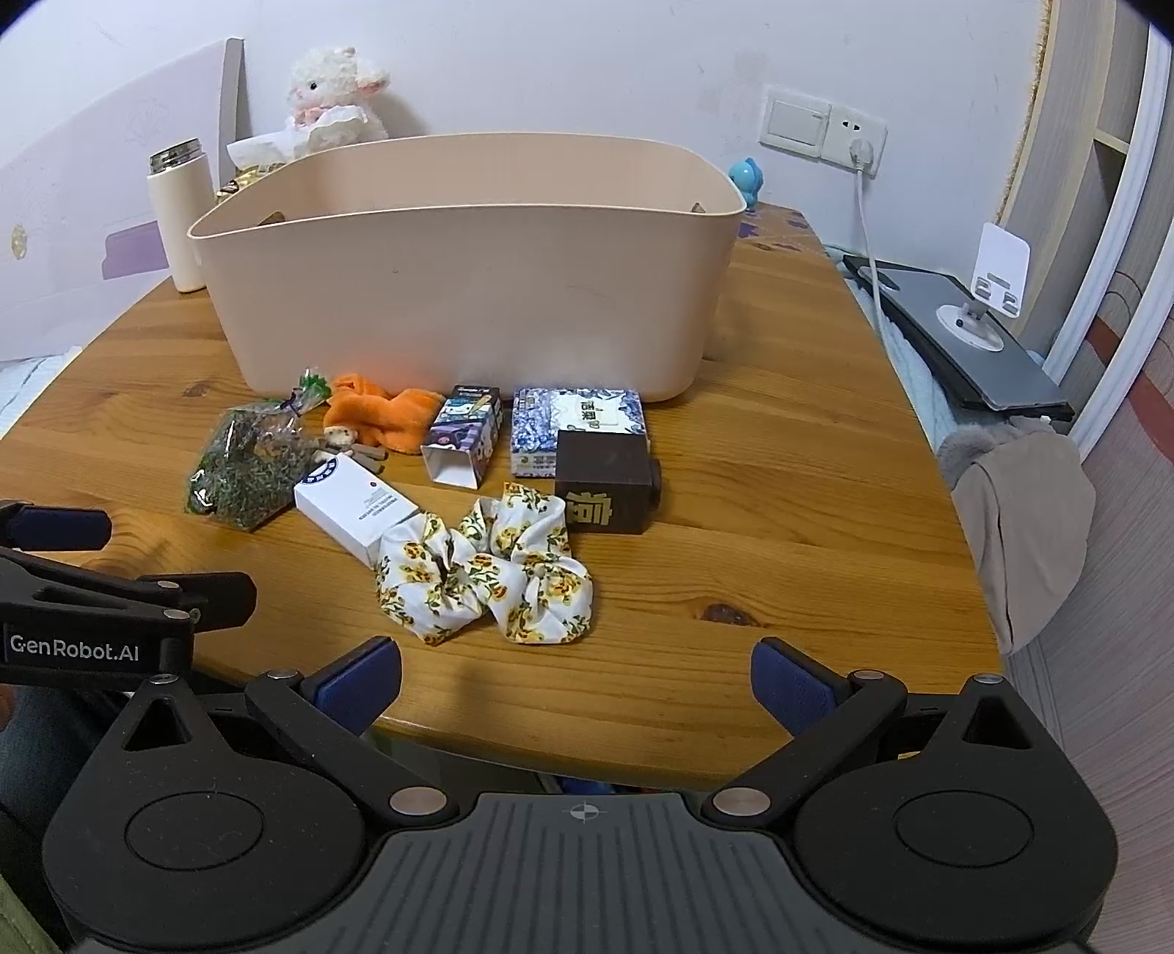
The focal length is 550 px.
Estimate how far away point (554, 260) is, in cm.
22.0
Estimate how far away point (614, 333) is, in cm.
25.5
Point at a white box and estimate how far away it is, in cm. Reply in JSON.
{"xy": [340, 494], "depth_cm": 22.6}
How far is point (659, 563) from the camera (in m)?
0.23
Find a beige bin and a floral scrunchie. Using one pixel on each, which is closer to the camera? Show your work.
Beige bin: pixel (507, 260), depth ≈ 21.9 cm
Floral scrunchie: pixel (507, 561), depth ≈ 19.8 cm
Compare the depths: 19.8 < 21.9
Closer to the camera: floral scrunchie
